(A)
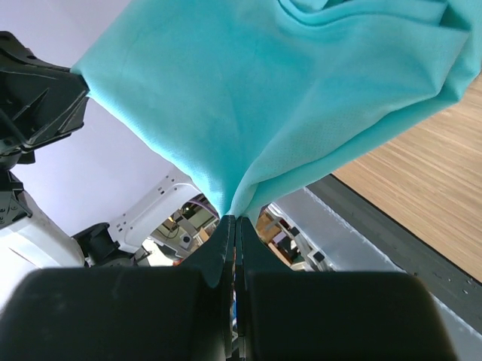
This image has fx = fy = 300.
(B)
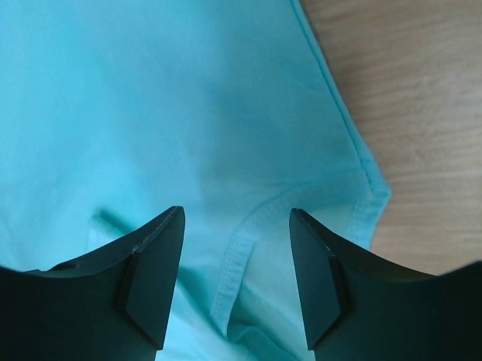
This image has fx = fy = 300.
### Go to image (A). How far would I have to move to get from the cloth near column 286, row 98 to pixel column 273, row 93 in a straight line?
0.4 inches

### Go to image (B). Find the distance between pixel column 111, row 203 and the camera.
8.4 inches

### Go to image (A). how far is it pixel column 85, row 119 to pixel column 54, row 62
5.3 inches

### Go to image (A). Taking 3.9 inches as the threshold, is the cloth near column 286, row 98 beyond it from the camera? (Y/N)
Y

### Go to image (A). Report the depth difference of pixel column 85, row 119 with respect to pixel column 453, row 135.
19.5 inches

